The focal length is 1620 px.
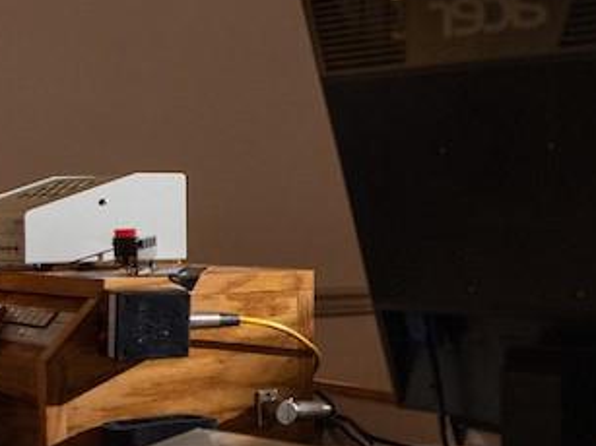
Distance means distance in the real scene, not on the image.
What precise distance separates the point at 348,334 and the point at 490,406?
126 inches

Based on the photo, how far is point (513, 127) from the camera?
0.99 m

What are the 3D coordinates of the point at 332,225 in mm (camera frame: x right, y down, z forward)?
(94, 7, 4295)

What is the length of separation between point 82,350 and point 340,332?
2.53 meters

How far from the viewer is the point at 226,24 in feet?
13.3

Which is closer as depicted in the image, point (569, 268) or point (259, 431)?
point (569, 268)

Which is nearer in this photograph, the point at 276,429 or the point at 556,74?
the point at 556,74

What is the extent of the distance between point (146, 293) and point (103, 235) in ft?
1.65

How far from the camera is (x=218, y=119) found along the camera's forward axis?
4.07 m

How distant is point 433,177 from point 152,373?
2.79 ft

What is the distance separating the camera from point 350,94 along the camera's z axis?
1.11m

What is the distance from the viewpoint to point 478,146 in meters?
1.02

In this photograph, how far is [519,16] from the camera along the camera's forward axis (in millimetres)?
967

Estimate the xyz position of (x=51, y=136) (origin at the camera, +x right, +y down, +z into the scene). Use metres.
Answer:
(-0.56, -0.20, 3.81)

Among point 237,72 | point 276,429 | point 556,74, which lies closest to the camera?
point 556,74

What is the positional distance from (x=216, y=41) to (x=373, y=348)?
3.11 feet

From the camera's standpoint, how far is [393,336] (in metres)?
1.18

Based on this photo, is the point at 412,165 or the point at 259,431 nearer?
the point at 412,165

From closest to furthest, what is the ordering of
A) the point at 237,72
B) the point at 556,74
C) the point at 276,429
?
the point at 556,74
the point at 276,429
the point at 237,72

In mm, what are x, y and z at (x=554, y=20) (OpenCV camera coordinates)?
(151, -119, 943)

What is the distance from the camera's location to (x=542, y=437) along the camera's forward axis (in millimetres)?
1001

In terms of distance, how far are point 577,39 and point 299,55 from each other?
3.32 meters

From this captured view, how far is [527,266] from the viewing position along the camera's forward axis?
102 centimetres
